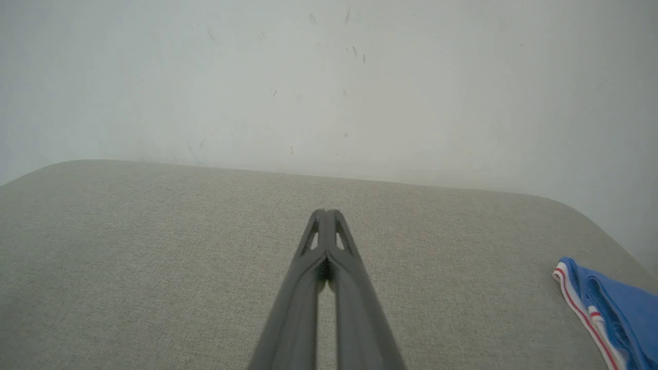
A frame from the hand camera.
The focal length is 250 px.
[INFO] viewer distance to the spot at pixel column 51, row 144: 0.716 metres.
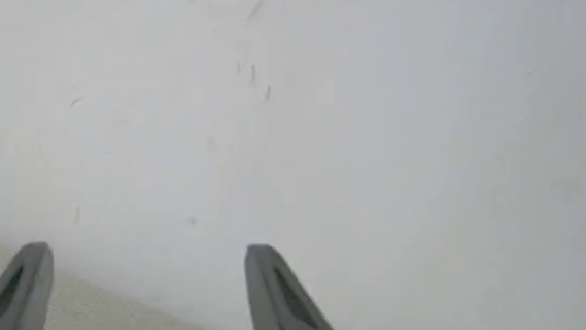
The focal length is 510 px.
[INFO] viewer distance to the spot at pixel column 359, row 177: 0.492 metres.
